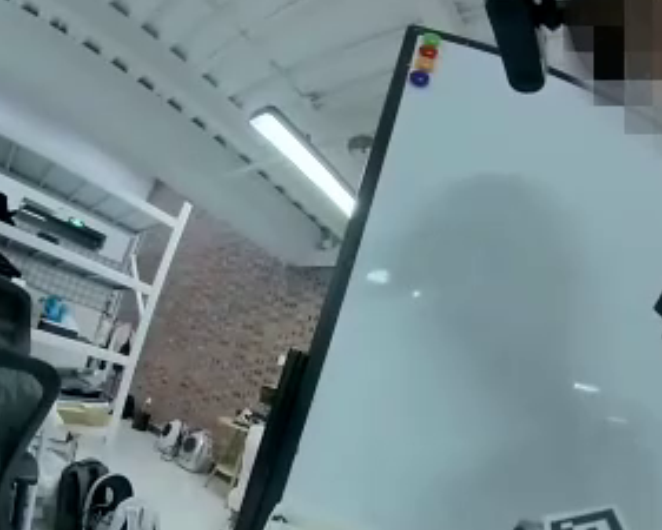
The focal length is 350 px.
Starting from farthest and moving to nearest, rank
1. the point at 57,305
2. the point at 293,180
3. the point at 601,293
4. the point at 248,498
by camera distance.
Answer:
the point at 293,180, the point at 57,305, the point at 601,293, the point at 248,498

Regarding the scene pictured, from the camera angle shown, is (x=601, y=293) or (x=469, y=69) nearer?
(x=601, y=293)

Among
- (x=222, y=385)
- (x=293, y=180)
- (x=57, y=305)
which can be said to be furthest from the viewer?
(x=222, y=385)

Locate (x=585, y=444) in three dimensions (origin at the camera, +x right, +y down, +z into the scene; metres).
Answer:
(0.308, 0.188, 0.341)

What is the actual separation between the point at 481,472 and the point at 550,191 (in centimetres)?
36.9

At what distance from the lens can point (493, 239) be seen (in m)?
0.43

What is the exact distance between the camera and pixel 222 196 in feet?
9.82

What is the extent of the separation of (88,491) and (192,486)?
5.041ft

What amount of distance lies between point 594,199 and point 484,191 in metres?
0.17

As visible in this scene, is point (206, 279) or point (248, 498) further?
point (206, 279)

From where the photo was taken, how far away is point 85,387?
62.49 inches

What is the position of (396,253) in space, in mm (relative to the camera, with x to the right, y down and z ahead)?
(77, -15, 426)

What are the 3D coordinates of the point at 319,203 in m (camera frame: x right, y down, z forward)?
(-0.102, -0.561, 3.338)

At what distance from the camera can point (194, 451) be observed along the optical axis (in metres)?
3.13

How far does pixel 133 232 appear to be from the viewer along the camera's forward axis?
2232 millimetres

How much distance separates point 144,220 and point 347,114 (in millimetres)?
1396

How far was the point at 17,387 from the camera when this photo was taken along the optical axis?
0.56m

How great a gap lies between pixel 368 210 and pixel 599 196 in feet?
1.09

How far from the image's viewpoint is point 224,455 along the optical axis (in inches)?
112.90

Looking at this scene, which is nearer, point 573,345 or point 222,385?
point 573,345

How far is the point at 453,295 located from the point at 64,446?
8.122ft

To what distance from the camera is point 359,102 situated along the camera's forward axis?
2.19 metres

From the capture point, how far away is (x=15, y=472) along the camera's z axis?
0.55m
